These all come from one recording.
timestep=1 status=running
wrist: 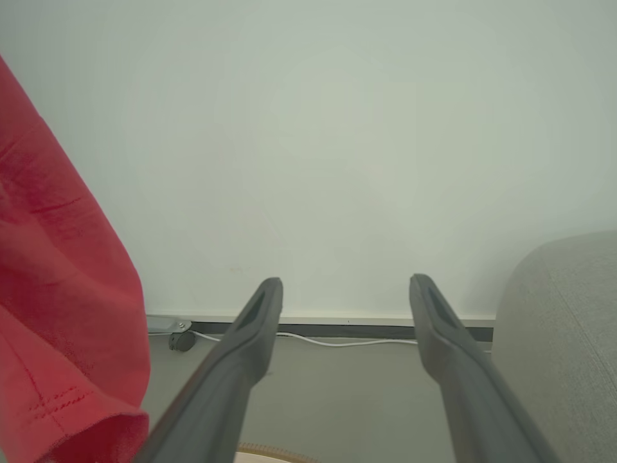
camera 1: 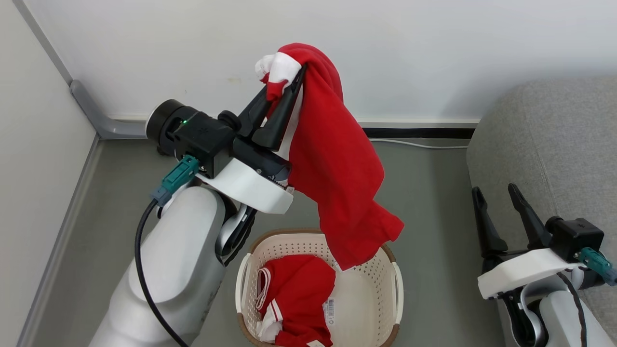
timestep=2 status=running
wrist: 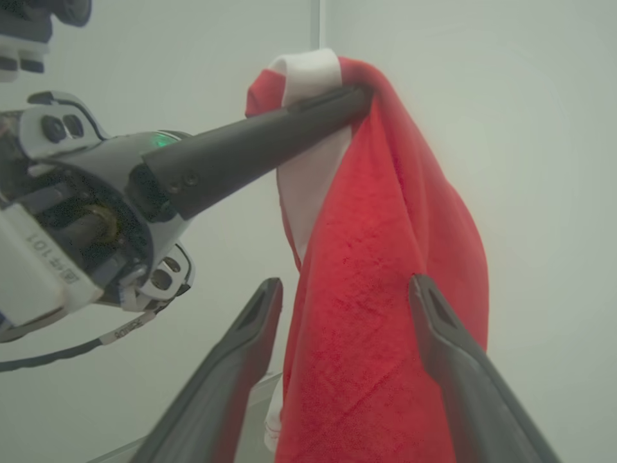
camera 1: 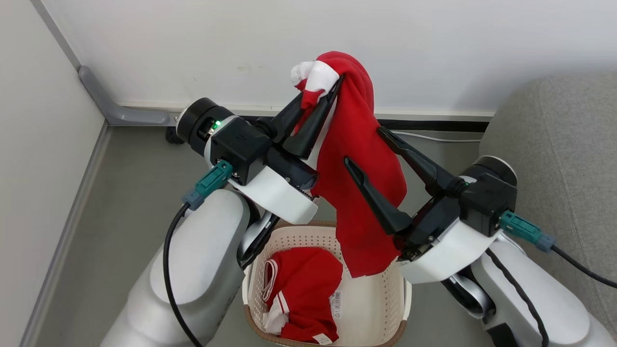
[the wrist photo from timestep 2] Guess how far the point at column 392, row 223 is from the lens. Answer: Roughly 12.0 centimetres.
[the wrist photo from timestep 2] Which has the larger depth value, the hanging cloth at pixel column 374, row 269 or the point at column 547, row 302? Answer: The point at column 547, row 302 lies farther out.
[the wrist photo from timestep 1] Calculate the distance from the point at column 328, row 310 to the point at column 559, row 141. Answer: It comes to 56.7 centimetres.
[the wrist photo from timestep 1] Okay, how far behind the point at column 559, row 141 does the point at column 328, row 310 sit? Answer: 30.7 centimetres farther.
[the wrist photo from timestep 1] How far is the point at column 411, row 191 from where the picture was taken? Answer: Its depth is about 56.7 centimetres.
